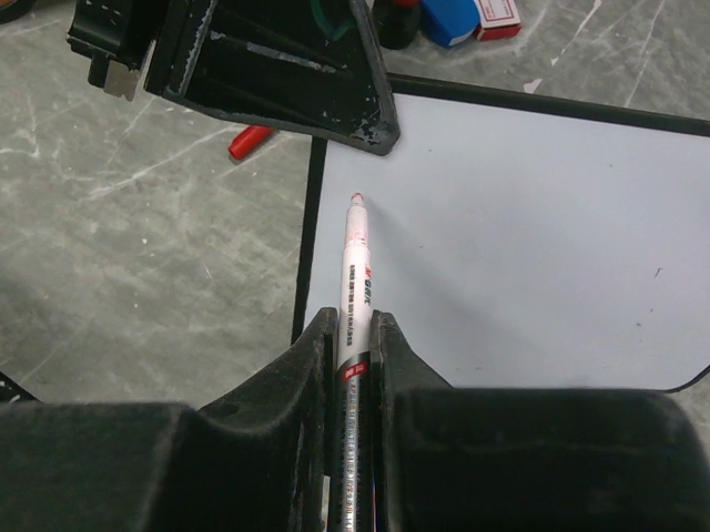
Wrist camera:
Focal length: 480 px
**Question:** Tell me the distance from the camera to the spot at pixel (x=235, y=83).
**Answer:** ~14.6 centimeters

**Question:** Give me the range from the camera to the spot at pixel (x=422, y=377).
**Answer:** ~9.4 centimeters

**Question:** Report the depth value at the spot at pixel (x=435, y=257).
**Answer:** ~24.4 centimeters

**Question:** Quick one: depth of the spot at pixel (x=480, y=317)?
**Answer:** ~27.7 centimeters

**Question:** Work out how far the spot at pixel (x=525, y=60) is from the camera's viewpoint.
**Answer:** ~40.9 centimeters

**Question:** What is the depth value of the spot at pixel (x=152, y=272)?
**Answer:** ~33.6 centimeters

**Question:** The spot at pixel (x=300, y=486) — depth?
**Answer:** ~8.0 centimeters

**Question:** How far is the spot at pixel (x=435, y=257) from the spot at pixel (x=152, y=272)?
**Answer:** ~20.2 centimeters

